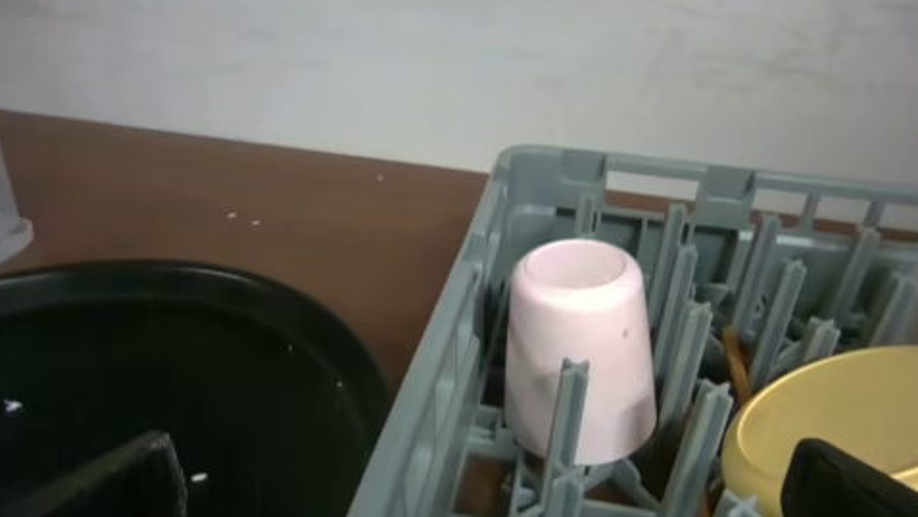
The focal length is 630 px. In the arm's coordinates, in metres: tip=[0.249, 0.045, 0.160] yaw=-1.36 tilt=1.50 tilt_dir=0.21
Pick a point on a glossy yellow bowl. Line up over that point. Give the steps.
Glossy yellow bowl: pixel (917, 406)
Where the gripper would land: below the picture
Offset right in the picture ≈ 0.147 m
Offset up in the picture ≈ 0.084 m
Picture right, in the arm's axes = (cos(yaw), sin(yaw)) = (cos(-1.36), sin(-1.36)) = (0.209, -0.978)
Picture up, in the arm's axes = (-sin(yaw), cos(yaw)) = (0.978, 0.209)
Move = offset right · picture right + offset up · picture up = 0.147 · (0.209, -0.978) + 0.084 · (0.978, 0.209) = (0.113, -0.126) m
Target = tip + move = (0.249, 0.045) + (0.113, -0.126) = (0.362, -0.081) m
Length of the move = √(0.113² + (-0.126)²) = 0.169 m
Lined up before the move (within 0.02 m)? 0.169 ≥ 0.02, so no
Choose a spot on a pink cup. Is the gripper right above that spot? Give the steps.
Pink cup: pixel (577, 287)
Where the gripper would land: below the picture
Offset right in the picture ≈ 0.045 m
Offset up in the picture ≈ 0.155 m
Picture right, in the arm's axes = (cos(yaw), sin(yaw)) = (cos(-1.36), sin(-1.36)) = (0.209, -0.978)
Picture up, in the arm's axes = (-sin(yaw), cos(yaw)) = (0.978, 0.209)
Move = offset right · picture right + offset up · picture up = 0.045 · (0.209, -0.978) + 0.155 · (0.978, 0.209) = (0.161, -0.012) m
Target = tip + move = (0.249, 0.045) + (0.161, -0.012) = (0.410, 0.033) m
Length of the move = √(0.161² + (-0.012)²) = 0.161 m
Lined up (within 0.02 m)? 0.161 ≥ 0.02, so no
